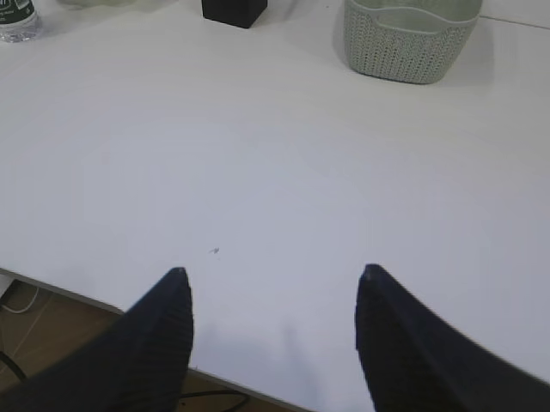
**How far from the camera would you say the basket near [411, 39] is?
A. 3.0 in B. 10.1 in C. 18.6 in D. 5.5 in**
C.

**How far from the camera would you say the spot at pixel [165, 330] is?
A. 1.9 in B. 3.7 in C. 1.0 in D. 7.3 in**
B.

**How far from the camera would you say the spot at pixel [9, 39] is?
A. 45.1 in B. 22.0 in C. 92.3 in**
B.

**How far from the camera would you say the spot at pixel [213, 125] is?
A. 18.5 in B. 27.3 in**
A.

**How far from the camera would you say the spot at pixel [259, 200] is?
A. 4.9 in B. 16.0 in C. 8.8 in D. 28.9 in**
B.

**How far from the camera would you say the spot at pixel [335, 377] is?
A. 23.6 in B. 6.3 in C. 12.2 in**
C.

